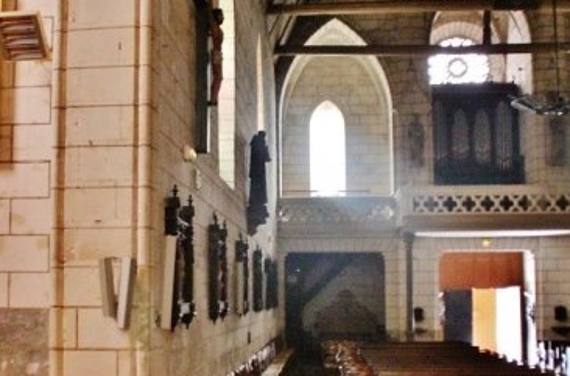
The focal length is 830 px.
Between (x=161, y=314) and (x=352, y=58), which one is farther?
(x=352, y=58)

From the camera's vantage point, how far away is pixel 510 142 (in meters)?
22.2

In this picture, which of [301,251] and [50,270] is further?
[301,251]

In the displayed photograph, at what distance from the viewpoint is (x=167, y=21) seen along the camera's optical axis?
756 cm

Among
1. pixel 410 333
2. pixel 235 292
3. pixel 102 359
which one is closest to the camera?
pixel 102 359

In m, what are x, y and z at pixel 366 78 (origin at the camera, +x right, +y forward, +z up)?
(2.19, 22.78, 2.92)

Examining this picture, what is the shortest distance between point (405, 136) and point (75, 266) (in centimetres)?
1537

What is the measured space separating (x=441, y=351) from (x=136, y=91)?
8806 mm

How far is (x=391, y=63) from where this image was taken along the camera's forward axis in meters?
21.6

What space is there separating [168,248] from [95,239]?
2.05 feet

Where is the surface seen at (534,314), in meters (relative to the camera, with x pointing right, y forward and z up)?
(6.06, 20.26, -3.08)

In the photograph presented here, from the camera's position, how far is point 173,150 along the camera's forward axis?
7.72m

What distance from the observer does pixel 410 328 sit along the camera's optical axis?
19.9 meters

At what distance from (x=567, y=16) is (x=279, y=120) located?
25.0 ft

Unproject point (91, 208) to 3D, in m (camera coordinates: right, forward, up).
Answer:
(-1.59, 6.72, -0.17)

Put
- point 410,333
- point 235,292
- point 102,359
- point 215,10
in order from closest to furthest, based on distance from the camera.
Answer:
point 102,359 → point 215,10 → point 235,292 → point 410,333

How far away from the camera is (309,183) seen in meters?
22.5

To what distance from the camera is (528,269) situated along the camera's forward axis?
68.8 ft

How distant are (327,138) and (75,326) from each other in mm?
16620

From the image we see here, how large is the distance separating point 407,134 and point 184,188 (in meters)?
13.7

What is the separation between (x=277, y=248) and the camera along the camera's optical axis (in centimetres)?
2019

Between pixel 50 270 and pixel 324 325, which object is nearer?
pixel 50 270

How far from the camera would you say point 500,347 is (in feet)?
73.9
